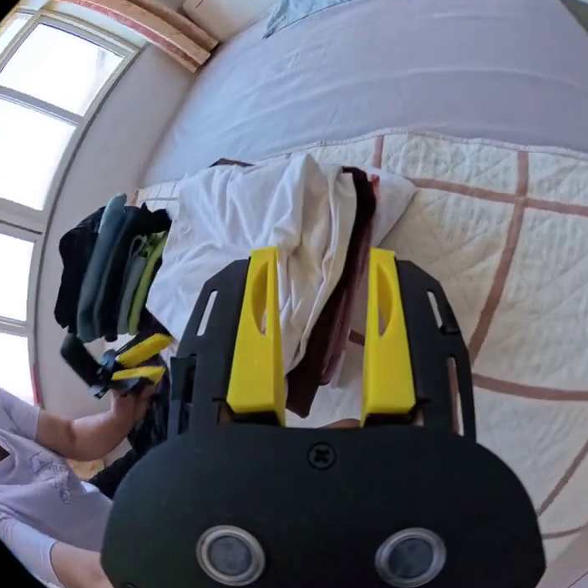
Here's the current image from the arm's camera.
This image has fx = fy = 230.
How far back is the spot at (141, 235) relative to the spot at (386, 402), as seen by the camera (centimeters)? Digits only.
39.4
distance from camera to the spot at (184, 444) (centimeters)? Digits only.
5.0
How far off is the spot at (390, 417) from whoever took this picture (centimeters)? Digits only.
5.9
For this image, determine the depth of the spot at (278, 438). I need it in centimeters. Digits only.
5.0
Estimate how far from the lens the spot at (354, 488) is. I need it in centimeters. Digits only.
4.0
